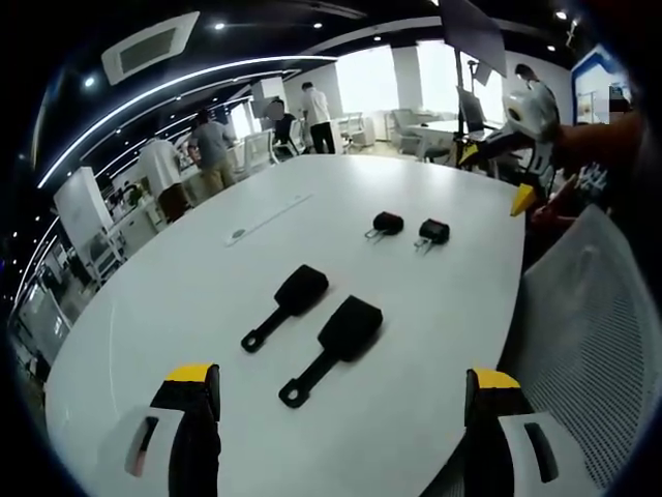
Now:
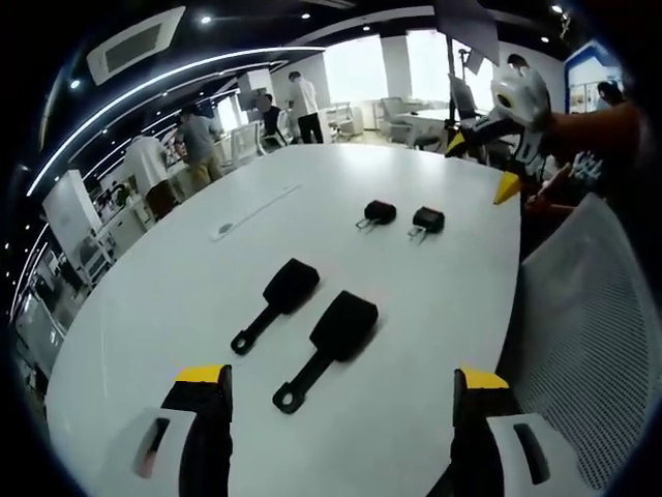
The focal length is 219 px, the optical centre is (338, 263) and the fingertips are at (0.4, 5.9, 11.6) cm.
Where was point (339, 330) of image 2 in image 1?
[345, 331]
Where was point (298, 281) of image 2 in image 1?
[308, 285]
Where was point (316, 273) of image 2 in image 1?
[325, 279]
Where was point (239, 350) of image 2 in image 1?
[249, 348]
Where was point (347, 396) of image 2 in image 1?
[350, 393]
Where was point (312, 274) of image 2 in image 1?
[322, 280]
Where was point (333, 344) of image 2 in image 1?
[339, 344]
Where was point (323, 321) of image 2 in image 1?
[330, 323]
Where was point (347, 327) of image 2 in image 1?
[352, 329]
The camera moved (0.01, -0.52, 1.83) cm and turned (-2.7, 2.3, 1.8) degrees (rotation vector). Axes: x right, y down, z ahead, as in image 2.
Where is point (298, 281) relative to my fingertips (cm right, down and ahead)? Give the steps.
Same point in image 1: (308, 285)
Lens distortion: small
Corrected for the turn = (308, 285) rotated by (2.7, -2.3, -1.8) degrees = (300, 276)
Shift in y = 276 - 281 = -5 px, too small to triangulate
Depth by eye: about 29.4 cm
Right of the camera = (x - centre x) * depth / focal length = (298 - 338) * 29.4 / 219 = -5.4 cm
Down from the camera = (y - centre y) * depth / focal length = (281 - 263) * 29.4 / 219 = 2.4 cm
Offset = (right, down, depth) - fingertips = (-5.4, 2.4, 29.4) - (0.4, 5.9, 11.6) = (-5.8, -3.5, 17.8) cm
Is that point where the fingertips would close? no
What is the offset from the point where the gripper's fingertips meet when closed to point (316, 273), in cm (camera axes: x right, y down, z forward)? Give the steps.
Same point in image 1: (325, 279)
Lens distortion: small
Corrected for the turn = (325, 279) rotated by (2.7, -2.3, -1.8) degrees = (317, 269)
Shift in y = 269 - 273 = -4 px, too small to triangulate
Depth by eye: about 30.7 cm
Right of the camera: about -3.2 cm
Down from the camera: about 1.5 cm
Offset = (right, down, depth) - fingertips = (-3.2, 1.5, 30.7) - (0.4, 5.9, 11.6) = (-3.6, -4.4, 19.1) cm
Is that point where the fingertips would close? no
